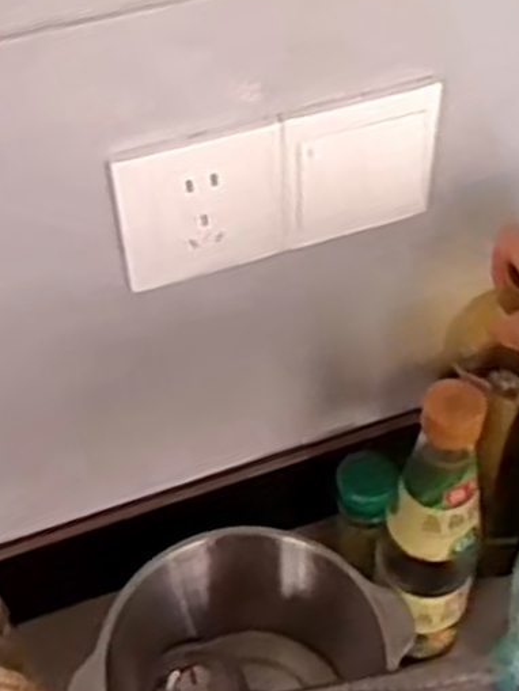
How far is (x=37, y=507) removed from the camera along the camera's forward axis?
0.624 metres

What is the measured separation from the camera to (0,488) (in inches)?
24.28

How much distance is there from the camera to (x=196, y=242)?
54.4 centimetres

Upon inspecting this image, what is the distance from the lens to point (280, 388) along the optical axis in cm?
64.1

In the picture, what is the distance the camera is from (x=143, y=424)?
615mm

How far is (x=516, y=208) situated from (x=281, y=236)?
0.518 feet

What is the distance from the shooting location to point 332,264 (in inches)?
24.05

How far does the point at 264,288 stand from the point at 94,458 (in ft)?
0.461

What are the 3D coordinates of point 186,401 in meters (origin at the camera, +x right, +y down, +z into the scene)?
(-0.043, 0.033, 0.622)

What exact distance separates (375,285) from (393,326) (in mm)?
32

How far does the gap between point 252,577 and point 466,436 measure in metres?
0.180

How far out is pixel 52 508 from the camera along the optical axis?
0.627 metres

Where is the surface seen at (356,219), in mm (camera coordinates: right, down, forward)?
(53, -68, 572)

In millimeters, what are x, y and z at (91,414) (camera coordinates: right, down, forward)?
(-96, 40, 609)

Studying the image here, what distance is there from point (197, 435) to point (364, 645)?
19.0 cm

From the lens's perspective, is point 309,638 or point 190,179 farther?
point 309,638

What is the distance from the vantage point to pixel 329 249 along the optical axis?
606 mm

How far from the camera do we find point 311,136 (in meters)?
0.522

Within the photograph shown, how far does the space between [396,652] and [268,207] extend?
0.919 ft
